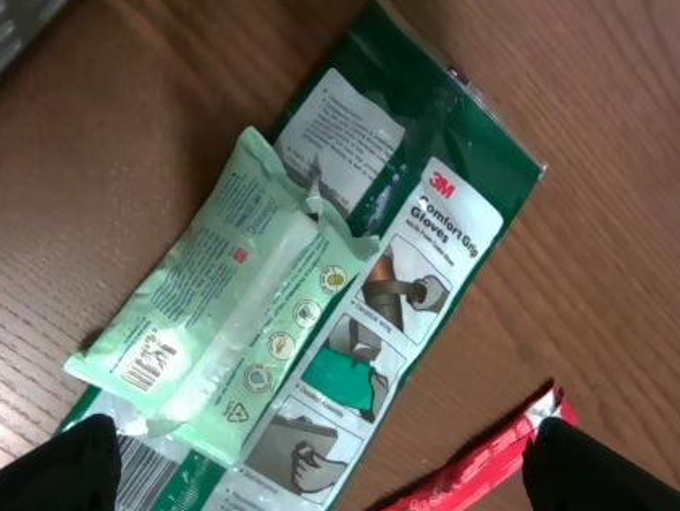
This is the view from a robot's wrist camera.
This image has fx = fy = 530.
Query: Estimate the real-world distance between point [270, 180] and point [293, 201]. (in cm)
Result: 1.3 centimetres.
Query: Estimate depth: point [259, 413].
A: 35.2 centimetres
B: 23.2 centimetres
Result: B: 23.2 centimetres
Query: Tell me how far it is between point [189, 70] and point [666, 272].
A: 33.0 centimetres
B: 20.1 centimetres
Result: A: 33.0 centimetres
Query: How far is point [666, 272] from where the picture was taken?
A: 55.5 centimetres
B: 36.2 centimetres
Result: B: 36.2 centimetres
